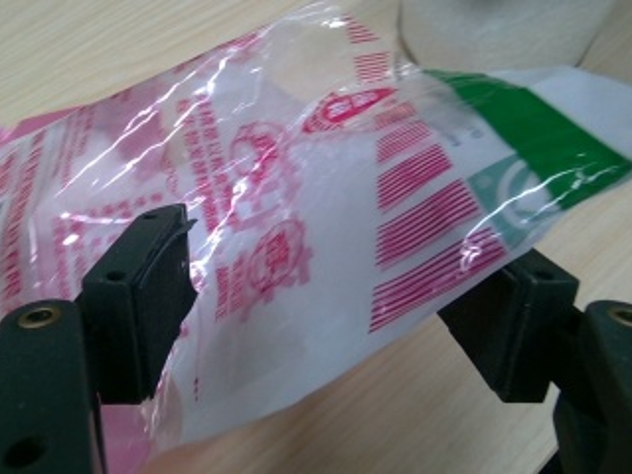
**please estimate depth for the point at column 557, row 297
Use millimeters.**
The point at column 557, row 297 sits about 73 millimeters away.

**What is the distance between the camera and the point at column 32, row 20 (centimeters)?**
It's about 26.4 centimeters away.

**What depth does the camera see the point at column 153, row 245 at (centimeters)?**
About 8.3 centimeters.

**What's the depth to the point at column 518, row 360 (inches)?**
It's 3.0 inches away.

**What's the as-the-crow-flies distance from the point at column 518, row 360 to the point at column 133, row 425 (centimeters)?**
It comes to 11.1 centimeters.

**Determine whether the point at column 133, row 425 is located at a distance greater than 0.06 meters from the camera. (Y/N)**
Y.

